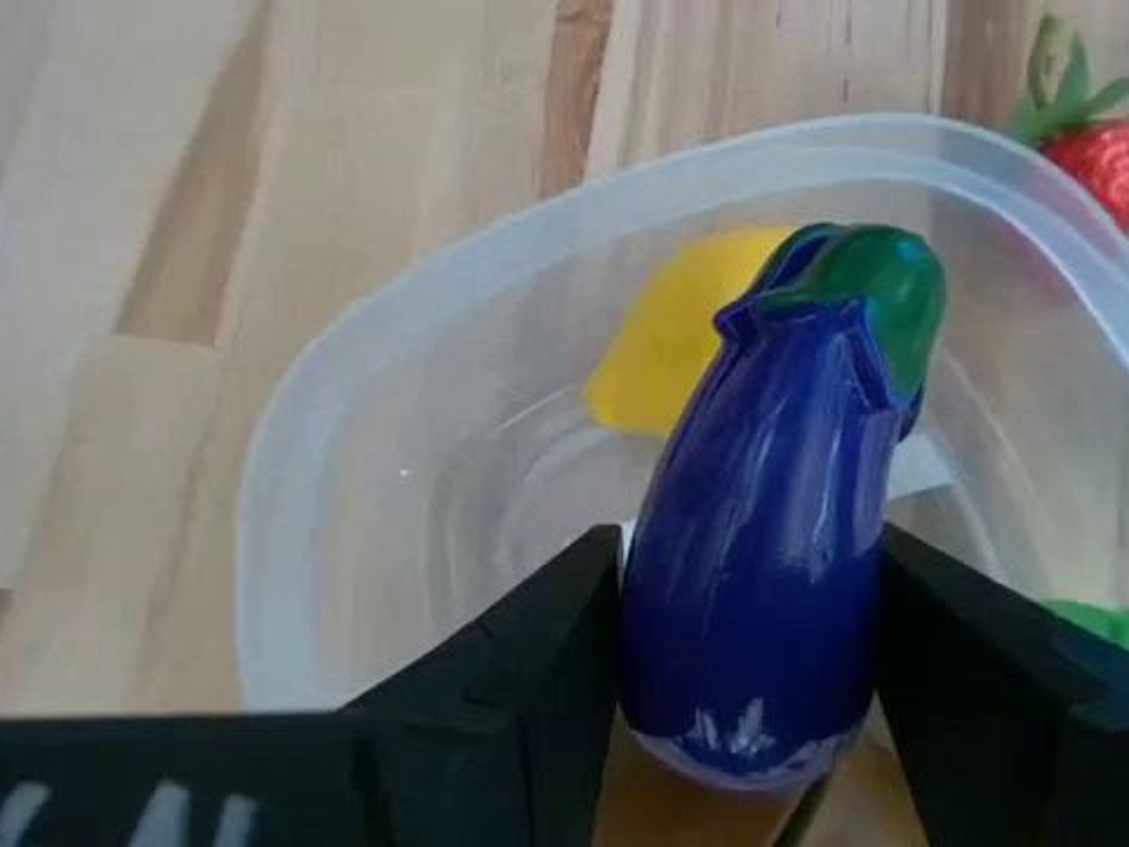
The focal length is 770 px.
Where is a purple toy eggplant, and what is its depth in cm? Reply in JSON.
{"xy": [770, 577], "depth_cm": 8.3}
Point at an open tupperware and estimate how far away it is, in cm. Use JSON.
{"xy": [335, 448], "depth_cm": 18.6}
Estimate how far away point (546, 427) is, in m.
0.18
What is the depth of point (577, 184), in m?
0.19
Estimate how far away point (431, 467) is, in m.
0.18
